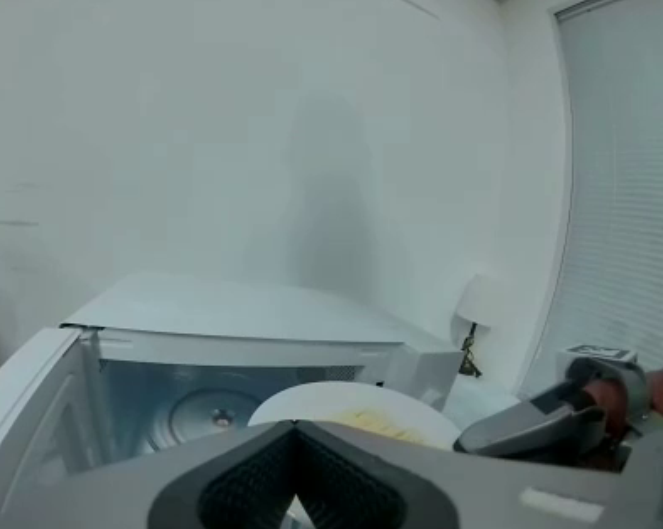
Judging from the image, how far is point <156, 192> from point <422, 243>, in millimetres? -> 817
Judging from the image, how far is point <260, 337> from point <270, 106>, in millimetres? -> 660
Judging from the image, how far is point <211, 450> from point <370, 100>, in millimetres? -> 895
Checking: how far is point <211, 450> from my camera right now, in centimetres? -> 6.6
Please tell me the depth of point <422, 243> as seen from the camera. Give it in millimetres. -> 863
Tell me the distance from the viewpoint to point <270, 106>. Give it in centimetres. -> 63.8
